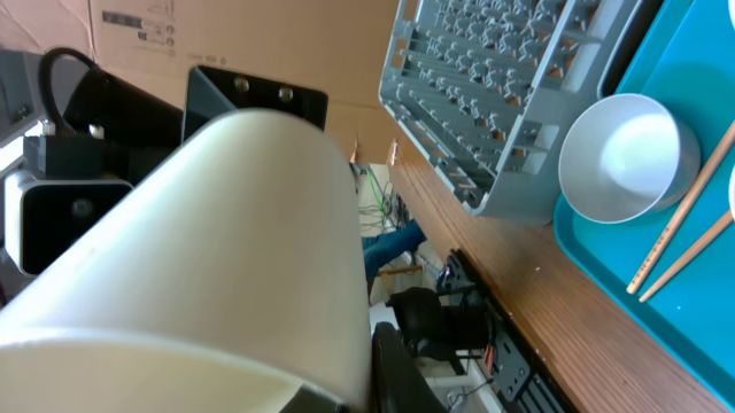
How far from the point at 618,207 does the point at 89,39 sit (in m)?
0.966

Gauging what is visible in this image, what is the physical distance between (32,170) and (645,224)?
0.455 meters

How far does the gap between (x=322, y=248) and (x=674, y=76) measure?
0.414 m

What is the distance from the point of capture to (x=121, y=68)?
0.795 metres

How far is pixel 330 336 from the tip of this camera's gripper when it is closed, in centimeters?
3.3

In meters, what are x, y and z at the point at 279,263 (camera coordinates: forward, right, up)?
(0.070, -0.016, -0.011)

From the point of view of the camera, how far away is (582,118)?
0.375 m

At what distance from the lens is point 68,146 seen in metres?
0.157

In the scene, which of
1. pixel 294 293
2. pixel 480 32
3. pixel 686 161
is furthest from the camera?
pixel 480 32

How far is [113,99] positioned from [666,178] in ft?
1.462

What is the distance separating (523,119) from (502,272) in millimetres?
252

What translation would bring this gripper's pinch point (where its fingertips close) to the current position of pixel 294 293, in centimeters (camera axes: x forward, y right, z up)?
(-2.9, -1.2, 1.9)

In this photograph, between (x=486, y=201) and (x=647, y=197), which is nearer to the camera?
(x=647, y=197)

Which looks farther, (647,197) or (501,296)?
(501,296)

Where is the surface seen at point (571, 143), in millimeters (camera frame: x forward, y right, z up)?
(391, 219, 64)

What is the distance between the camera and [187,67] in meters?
0.818

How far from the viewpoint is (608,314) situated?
0.387 metres

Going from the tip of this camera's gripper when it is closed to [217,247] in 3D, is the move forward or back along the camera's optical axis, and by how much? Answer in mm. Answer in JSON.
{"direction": "back", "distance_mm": 27}

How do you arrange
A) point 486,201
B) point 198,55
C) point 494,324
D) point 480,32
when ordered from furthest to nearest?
point 198,55, point 480,32, point 494,324, point 486,201

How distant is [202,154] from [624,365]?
439mm

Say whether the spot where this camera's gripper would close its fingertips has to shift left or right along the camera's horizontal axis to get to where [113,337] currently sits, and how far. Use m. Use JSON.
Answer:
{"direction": "left", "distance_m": 0.035}

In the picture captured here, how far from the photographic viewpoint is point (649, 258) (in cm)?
34.3

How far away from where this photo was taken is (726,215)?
0.294 meters

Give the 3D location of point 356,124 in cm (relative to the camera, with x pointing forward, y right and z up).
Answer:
(96.6, -1.9, 20.8)

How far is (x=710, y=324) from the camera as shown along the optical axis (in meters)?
0.301

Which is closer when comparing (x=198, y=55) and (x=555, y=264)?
(x=555, y=264)

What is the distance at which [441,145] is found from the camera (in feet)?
2.063
